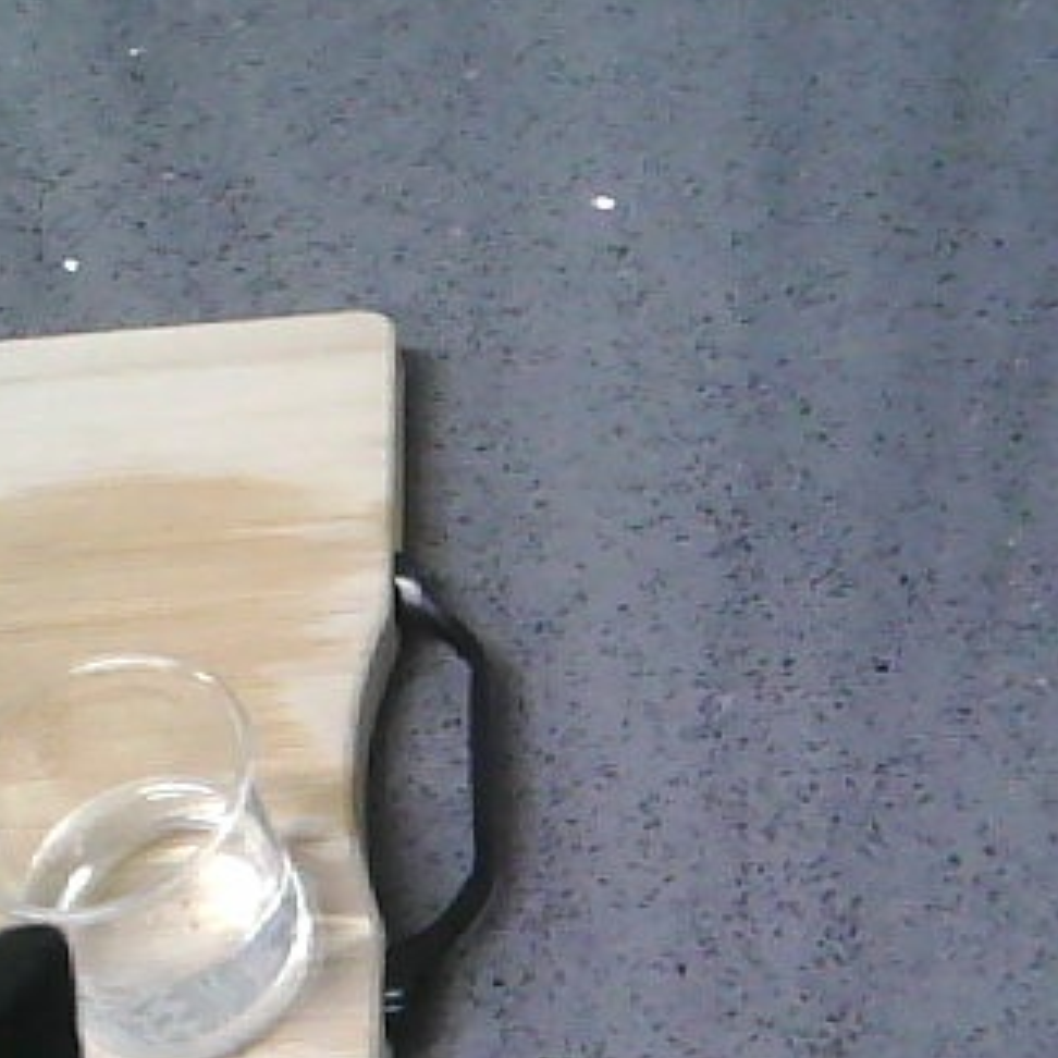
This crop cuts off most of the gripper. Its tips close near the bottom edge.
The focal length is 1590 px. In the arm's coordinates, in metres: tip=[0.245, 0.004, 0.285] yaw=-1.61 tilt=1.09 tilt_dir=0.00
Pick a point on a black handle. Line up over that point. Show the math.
Black handle: at (419, 618)
Spot straight below the gripper: below the picture
Offset right in the picture: about -0.051 m
Offset up in the picture: about 0.175 m
Picture right, in the arm's axes = (cos(yaw), sin(yaw)) = (cos(-1.61), sin(-1.61)) = (-0.039, -0.999)
Picture up, in the arm's axes = (-sin(yaw), cos(yaw)) = (0.999, -0.039)
Move = offset right * picture right + offset up * picture up = -0.051 * (-0.039, -0.999) + 0.175 * (0.999, -0.039) = (0.177, 0.044) m
Target = tip + move = (0.245, 0.004) + (0.177, 0.044) = (0.422, 0.048) m
Length of the move = sqrt(0.177^2 + 0.044^2) = 0.182 m
Lined up before moving (within 0.02 m)? 0.182 >= 0.02, so no
